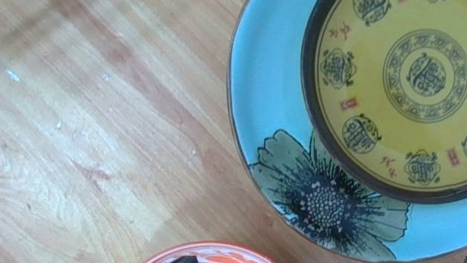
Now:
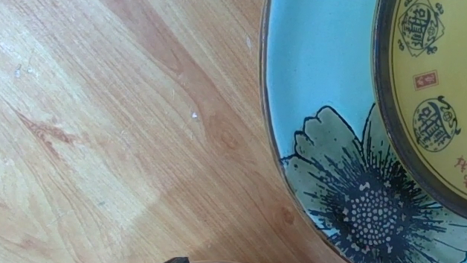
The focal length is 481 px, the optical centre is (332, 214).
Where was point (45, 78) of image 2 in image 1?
[92, 137]
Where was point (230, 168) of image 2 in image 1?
[222, 187]
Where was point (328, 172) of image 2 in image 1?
[286, 175]
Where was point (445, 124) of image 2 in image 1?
[369, 133]
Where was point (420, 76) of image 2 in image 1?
[344, 101]
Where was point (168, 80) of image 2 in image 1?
[174, 129]
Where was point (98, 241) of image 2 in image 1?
[130, 251]
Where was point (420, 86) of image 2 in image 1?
[345, 108]
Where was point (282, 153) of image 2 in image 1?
[249, 162]
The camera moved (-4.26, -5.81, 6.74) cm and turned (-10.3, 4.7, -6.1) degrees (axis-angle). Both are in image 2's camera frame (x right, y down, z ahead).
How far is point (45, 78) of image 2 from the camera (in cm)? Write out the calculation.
Match in image 1: (92, 137)
Lens distortion: small
Without the rotation = (92, 137) rotated by (10.3, -4.7, 6.1) degrees = (41, 8)
Disparity in y = 8 - 78 = -70 px
Pixels from centre = 8 - 214 = -206 px
Depth = (focal length * move down - pixels from centre * move ahead) / disparity = (481 * (-5.81) - (-206) * 6.74) / (-70) = (-2794.61 - (-1388.44)) / (-70) = -1406.17 / (-70) = 20.1 cm
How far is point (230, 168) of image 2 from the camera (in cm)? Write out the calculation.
Match in image 1: (222, 187)
Lens distortion: small
Without the rotation = (222, 187) rotated by (10.3, -4.7, 6.1) degrees = (184, 82)
Disparity in y = 82 - 168 = -86 px
Pixels from centre = 82 - 214 = -132 px
Depth = (focal length * move down - pixels from centre * move ahead) / disparity = (481 * (-5.81) - (-132) * 6.74) / (-86) = (-2794.61 - (-889.68)) / (-86) = -1904.93 / (-86) = 22.2 cm
